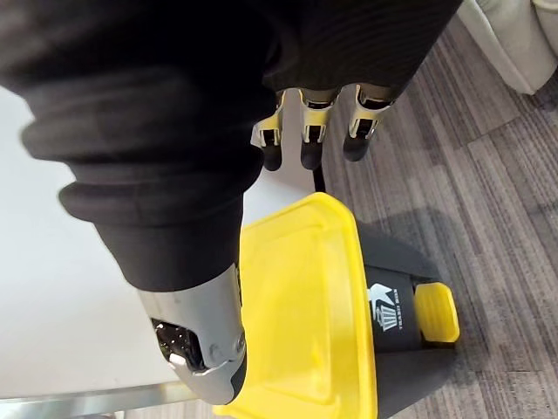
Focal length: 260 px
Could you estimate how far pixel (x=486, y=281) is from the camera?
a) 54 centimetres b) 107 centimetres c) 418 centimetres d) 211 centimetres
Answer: a) 54 centimetres
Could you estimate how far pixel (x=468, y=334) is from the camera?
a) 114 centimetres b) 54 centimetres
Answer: b) 54 centimetres
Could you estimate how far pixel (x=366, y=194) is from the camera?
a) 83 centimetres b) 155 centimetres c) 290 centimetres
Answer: a) 83 centimetres
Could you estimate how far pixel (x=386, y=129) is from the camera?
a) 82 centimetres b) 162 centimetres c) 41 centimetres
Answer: a) 82 centimetres
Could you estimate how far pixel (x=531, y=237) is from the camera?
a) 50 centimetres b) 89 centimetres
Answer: a) 50 centimetres
